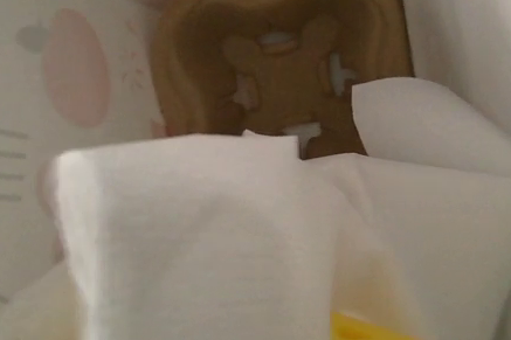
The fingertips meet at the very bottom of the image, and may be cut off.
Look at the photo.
<question>What is the fingertip distance to the brown carrier seen at (278,40), in cm? Round it. Leave out the unit.</question>
<answer>16</answer>
